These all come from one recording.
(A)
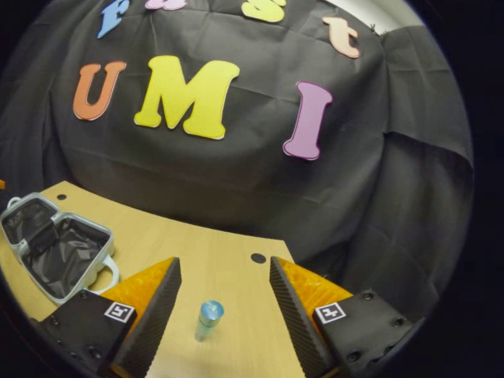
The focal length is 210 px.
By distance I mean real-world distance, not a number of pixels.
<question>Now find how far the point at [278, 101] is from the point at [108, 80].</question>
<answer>63.7 centimeters</answer>
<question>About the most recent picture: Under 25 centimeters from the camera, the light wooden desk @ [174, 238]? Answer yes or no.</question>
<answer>No</answer>
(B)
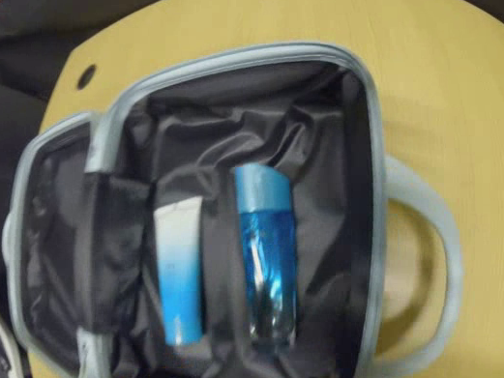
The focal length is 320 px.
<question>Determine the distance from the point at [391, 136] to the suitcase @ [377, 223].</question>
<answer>12.9 centimeters</answer>
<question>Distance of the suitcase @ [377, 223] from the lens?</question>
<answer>17.5 centimeters</answer>
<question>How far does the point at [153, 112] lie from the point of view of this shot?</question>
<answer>29.5 centimeters</answer>
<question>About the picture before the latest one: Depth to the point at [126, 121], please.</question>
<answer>63.4 centimeters</answer>
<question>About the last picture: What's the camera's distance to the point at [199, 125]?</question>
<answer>28.2 centimeters</answer>
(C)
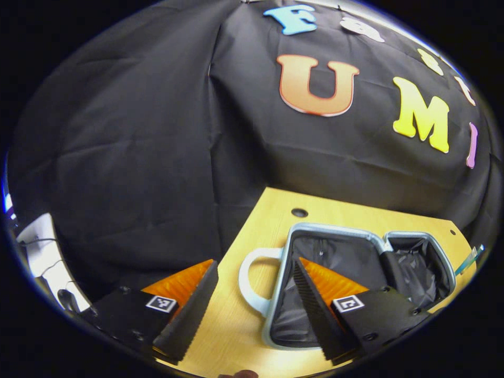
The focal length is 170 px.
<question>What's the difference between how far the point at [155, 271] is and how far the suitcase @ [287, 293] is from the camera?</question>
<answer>41.8 centimeters</answer>
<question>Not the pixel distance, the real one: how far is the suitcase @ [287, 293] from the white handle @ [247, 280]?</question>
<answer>6.0 centimeters</answer>
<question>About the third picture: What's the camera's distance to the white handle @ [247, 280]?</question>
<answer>19.1 centimeters</answer>
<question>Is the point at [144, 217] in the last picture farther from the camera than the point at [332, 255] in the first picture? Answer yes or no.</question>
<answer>No</answer>
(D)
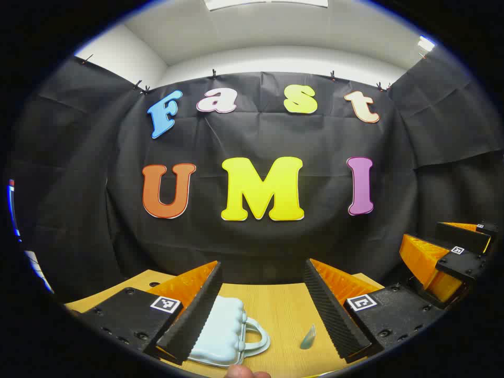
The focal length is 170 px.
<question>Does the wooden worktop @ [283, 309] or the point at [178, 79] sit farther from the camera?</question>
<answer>The point at [178, 79]</answer>
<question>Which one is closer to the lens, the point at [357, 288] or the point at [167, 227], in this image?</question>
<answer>The point at [357, 288]</answer>
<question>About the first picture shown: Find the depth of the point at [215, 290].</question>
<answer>46.8 centimeters</answer>
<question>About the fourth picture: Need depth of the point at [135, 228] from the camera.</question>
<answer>66.0 centimeters</answer>
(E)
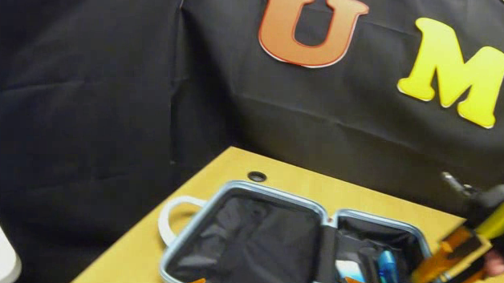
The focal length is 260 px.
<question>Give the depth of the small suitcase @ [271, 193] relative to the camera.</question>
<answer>51.1 centimeters</answer>
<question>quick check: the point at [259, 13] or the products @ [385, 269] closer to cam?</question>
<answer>The products @ [385, 269]</answer>
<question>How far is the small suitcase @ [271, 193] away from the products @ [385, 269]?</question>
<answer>29.2 centimeters</answer>
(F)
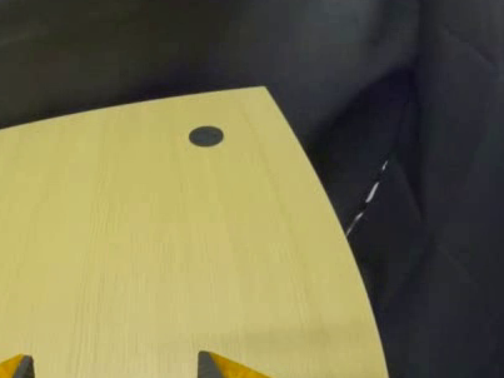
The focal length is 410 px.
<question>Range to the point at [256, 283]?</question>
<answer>43.4 centimeters</answer>
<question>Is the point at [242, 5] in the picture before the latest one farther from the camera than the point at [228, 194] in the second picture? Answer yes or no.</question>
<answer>Yes</answer>
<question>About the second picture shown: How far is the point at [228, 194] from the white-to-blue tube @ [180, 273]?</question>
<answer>8.5 centimeters</answer>
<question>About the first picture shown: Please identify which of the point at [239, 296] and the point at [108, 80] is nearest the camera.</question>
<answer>The point at [239, 296]</answer>
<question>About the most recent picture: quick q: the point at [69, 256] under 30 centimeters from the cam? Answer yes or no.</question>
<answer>No</answer>
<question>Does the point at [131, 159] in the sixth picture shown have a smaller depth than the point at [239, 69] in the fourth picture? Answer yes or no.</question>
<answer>Yes</answer>
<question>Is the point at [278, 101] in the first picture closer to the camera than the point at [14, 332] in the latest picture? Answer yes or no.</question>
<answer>No</answer>
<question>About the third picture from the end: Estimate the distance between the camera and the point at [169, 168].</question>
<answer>70.1 centimeters</answer>
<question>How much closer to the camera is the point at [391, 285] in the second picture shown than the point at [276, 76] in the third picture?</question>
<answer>23.8 centimeters</answer>
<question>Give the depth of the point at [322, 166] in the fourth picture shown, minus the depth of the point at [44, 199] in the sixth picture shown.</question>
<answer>11.8 centimeters</answer>
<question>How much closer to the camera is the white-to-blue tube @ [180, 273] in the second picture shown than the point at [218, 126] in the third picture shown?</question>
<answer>33.7 centimeters</answer>
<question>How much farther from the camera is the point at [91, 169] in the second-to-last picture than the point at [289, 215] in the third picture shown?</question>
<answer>24.4 centimeters</answer>
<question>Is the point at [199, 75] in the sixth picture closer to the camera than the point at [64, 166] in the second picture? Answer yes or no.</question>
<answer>No</answer>
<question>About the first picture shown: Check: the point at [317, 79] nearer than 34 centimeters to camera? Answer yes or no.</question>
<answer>No</answer>
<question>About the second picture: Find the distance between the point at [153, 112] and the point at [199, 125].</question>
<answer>5.4 centimeters</answer>
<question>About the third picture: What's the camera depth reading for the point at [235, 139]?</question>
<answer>61.0 centimeters</answer>
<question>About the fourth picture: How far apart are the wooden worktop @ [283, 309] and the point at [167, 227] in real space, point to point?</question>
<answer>60.3 centimeters</answer>
